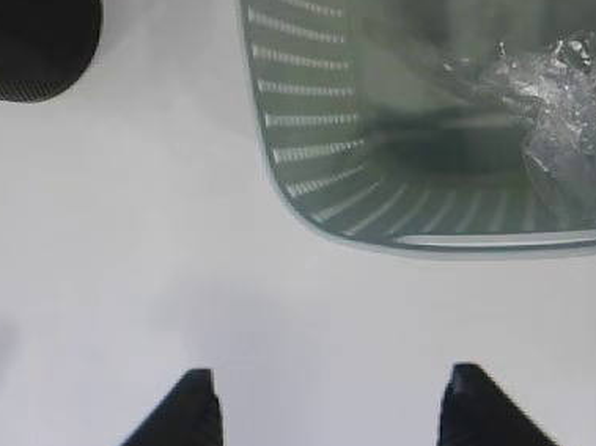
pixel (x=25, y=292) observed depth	38 cm
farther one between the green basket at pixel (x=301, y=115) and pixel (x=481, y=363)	Pixel (x=481, y=363)
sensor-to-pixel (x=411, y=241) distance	23 cm
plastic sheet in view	True
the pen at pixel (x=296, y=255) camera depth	Pen not found
